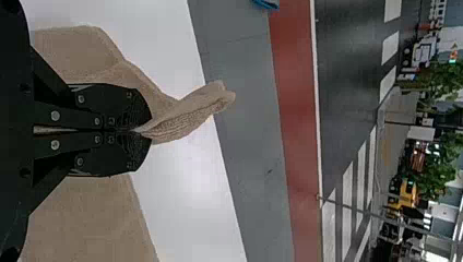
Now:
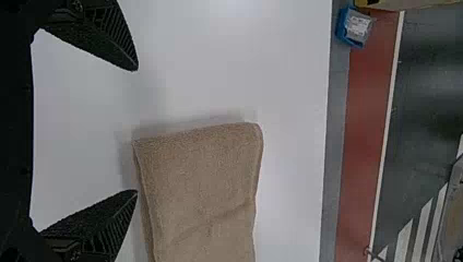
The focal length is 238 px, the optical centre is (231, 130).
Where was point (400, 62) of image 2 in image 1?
[317, 21]
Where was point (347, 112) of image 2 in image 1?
[276, 74]
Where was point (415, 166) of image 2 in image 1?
[347, 115]
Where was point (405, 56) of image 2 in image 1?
[321, 15]
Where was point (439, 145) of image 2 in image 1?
[364, 93]
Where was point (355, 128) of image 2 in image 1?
[286, 88]
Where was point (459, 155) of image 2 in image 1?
[381, 100]
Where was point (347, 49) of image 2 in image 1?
[265, 13]
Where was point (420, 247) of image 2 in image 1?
[362, 183]
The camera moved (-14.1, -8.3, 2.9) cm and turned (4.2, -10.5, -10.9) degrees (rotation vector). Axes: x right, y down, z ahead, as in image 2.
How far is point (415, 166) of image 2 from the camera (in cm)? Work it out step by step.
Match in image 1: (347, 115)
Lens distortion: small
Without the rotation = (347, 115) rotated by (-4.2, 10.5, 10.9) degrees = (406, 161)
Parallax in x = 406 - 415 = -9 px, too small to triangulate
Depth by eye ~ 353.7 cm
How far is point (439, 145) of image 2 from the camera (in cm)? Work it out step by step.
Match in image 1: (364, 93)
Lens distortion: small
Without the rotation = (364, 93) rotated by (-4.2, 10.5, 10.9) degrees = (431, 140)
Parallax in x = 431 - 439 = -8 px, too small to triangulate
Depth by eye ~ 411.0 cm
